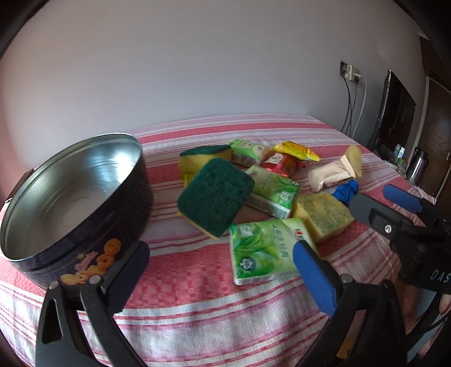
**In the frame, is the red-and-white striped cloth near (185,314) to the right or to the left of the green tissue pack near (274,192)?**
Left.

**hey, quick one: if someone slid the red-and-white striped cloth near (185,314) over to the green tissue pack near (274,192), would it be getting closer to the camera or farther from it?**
Farther.

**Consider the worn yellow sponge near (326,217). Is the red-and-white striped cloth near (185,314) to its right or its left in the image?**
Left.

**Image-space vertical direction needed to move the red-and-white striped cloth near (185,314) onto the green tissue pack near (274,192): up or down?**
Up.

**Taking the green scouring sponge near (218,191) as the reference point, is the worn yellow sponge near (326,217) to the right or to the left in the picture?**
Right.

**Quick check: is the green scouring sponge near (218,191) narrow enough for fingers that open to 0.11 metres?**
Yep.

